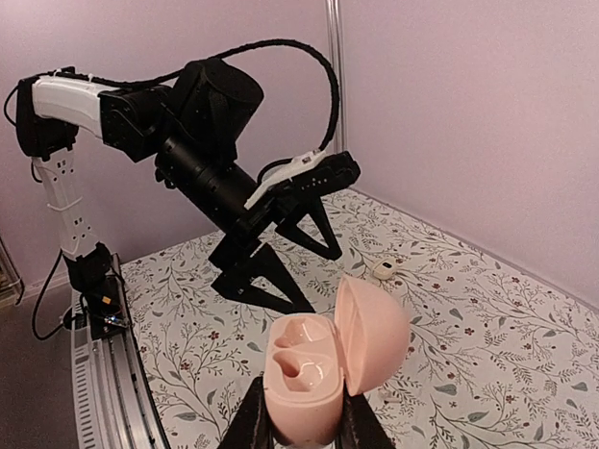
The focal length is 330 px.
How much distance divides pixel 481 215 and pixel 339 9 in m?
0.697

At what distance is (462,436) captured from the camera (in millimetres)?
317

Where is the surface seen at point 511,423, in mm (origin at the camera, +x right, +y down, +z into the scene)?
(279, 262, 312)

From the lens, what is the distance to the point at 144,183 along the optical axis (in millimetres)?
757

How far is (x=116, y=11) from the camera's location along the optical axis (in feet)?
1.816

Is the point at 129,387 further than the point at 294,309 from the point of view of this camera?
Yes

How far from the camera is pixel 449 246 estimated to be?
2.263 feet

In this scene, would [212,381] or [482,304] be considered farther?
[482,304]

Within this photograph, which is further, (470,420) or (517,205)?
(517,205)

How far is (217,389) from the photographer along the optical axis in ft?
1.378

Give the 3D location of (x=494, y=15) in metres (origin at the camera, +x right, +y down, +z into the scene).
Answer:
(0.384, -0.410, 0.474)

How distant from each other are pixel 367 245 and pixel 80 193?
590 mm

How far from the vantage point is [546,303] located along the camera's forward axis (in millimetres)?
486

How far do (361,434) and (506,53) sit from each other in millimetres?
691

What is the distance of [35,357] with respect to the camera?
1.472 feet

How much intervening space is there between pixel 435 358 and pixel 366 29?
2.632 ft

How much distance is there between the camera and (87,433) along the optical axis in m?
0.335

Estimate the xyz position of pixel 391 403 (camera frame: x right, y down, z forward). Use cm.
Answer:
(12.3, 23.8, 38.1)

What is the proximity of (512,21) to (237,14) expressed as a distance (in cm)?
64.0

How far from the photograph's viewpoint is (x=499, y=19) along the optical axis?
469 millimetres

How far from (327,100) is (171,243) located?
0.618m

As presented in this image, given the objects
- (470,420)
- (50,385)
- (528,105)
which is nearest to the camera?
(470,420)

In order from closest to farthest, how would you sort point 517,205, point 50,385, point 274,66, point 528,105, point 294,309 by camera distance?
point 294,309
point 50,385
point 528,105
point 517,205
point 274,66
